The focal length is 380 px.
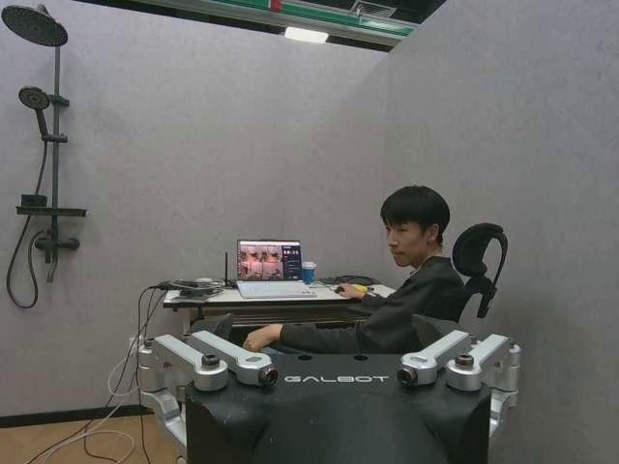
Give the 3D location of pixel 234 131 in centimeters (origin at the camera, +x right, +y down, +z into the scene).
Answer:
(-39.2, -57.4, 212.9)

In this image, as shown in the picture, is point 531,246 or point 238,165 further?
point 238,165

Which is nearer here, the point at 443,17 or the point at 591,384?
the point at 591,384

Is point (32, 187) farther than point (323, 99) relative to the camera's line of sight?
No

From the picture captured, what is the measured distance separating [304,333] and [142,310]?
1281 mm

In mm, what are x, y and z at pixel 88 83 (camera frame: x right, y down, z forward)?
(-1109, -773, 1929)

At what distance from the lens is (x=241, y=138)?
2140 millimetres

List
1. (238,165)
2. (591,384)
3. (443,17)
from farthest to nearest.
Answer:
1. (238,165)
2. (443,17)
3. (591,384)

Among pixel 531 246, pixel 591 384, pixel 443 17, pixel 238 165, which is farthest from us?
pixel 238 165

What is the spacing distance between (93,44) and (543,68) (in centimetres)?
204.6

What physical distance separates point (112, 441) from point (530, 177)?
7.043 ft

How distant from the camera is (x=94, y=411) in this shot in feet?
6.534

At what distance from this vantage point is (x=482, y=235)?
106.1 cm

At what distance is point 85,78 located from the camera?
1926mm

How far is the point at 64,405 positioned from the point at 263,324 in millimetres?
1213

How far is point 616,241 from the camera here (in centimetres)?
102.4

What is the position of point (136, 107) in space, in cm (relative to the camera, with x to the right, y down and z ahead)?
(-88.7, -66.8, 199.3)

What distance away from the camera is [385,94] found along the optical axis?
235.7cm

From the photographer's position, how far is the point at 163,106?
2.027 meters

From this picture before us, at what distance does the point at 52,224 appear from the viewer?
1.857 meters

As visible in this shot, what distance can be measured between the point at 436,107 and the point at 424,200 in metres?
0.926

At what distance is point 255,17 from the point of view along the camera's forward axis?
3.839m

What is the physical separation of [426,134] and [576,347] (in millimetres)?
1191
